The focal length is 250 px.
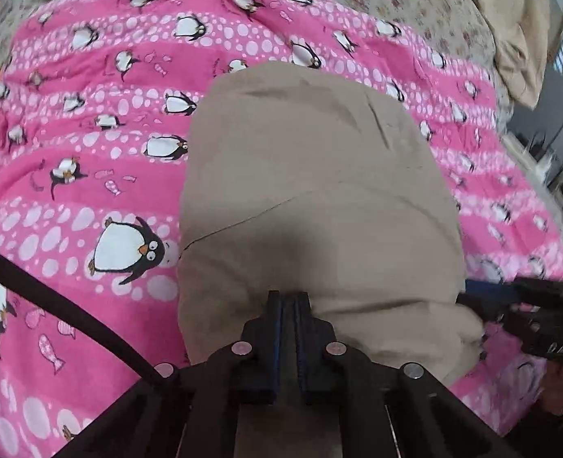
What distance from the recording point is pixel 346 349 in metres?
0.074

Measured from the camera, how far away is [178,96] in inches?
12.13

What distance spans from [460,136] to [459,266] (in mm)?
457

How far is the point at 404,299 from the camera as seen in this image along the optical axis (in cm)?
12.6

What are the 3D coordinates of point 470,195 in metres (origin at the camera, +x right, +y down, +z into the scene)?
(0.334, -0.062, 0.350)

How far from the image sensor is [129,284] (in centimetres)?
12.6

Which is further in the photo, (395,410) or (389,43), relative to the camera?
(389,43)

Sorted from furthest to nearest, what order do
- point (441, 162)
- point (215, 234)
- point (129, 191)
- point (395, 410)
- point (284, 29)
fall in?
point (441, 162)
point (284, 29)
point (129, 191)
point (215, 234)
point (395, 410)

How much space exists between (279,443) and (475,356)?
0.578 ft

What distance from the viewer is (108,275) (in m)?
0.124

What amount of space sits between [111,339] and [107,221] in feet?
0.434

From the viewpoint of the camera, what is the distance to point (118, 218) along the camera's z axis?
0.152m

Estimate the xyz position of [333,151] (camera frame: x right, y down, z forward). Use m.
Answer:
(0.034, -0.052, 0.161)

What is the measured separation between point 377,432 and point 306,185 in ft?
0.417

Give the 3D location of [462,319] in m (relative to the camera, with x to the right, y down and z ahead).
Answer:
(0.124, 0.061, 0.131)

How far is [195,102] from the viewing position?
31.8 centimetres

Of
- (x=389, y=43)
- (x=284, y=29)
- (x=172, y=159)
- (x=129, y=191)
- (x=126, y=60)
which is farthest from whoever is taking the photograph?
(x=389, y=43)

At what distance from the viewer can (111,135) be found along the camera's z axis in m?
0.201

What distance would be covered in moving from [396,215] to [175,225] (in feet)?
0.488

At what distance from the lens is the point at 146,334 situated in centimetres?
11.2

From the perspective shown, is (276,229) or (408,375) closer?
(408,375)

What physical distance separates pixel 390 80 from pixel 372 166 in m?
0.349

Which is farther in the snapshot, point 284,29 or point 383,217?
point 284,29
